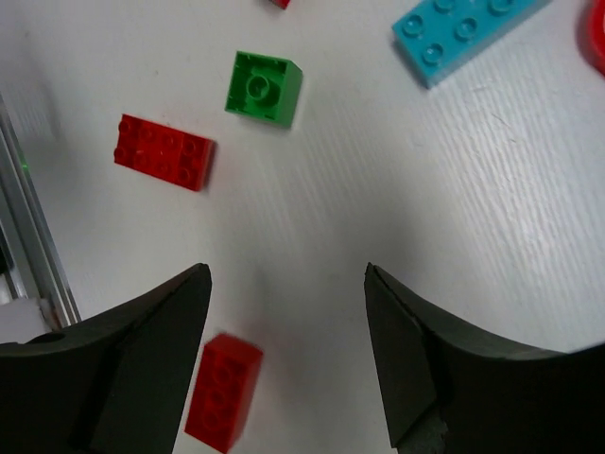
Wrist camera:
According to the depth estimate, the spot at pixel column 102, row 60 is 24.9 cm from the camera.
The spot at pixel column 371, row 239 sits 20.3 cm from the camera.
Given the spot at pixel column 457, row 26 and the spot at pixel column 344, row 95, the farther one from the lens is the spot at pixel column 344, row 95.
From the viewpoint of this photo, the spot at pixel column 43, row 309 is 29.6 cm away.
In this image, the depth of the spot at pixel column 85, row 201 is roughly 26.8 cm.
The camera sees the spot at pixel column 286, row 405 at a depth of 23.2 cm.
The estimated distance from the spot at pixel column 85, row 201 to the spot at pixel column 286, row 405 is 20.1 cm.
